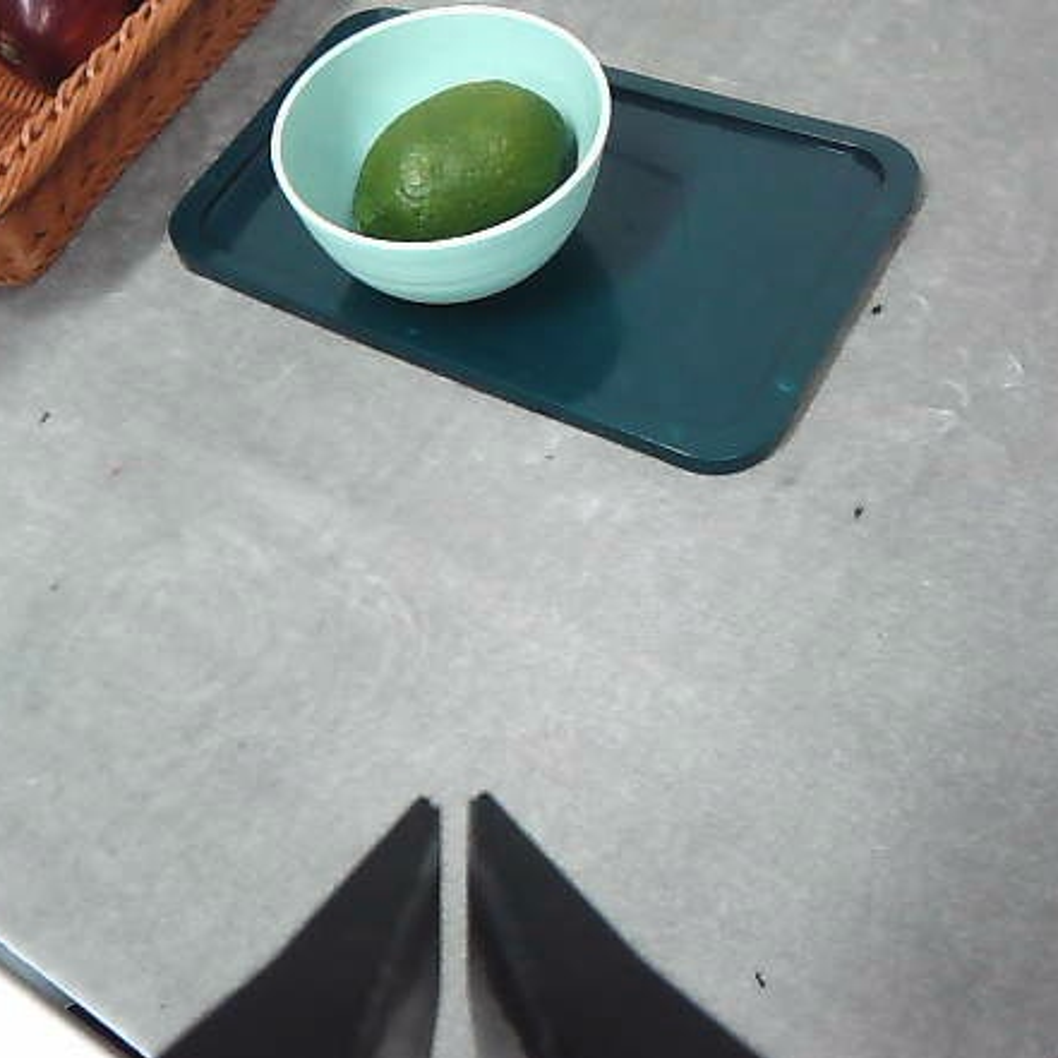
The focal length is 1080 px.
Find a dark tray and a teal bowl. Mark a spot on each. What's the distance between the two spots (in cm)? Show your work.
Dark tray: pixel (677, 334), depth ~ 39.2 cm
Teal bowl: pixel (411, 58), depth ~ 41.7 cm
Gap across the image ~ 14.8 cm
Depth gap = 41.7 - 39.2 = 2.5 cm
Total distance = sqrt(gap across the image**2 + depth gap**2) = sqrt(14.8**2 + 2.5**2) = 15.0 cm
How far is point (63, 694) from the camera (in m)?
0.363
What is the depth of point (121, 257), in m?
0.457
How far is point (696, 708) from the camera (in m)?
0.330
